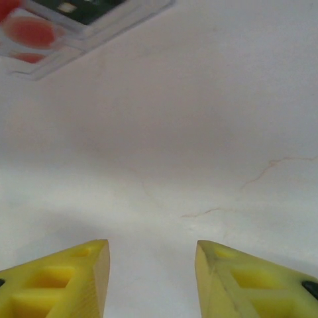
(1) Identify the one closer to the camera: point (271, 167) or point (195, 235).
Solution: Point (271, 167)
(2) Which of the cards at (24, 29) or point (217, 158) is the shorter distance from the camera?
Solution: Point (217, 158)
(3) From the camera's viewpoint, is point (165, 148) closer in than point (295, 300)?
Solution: No
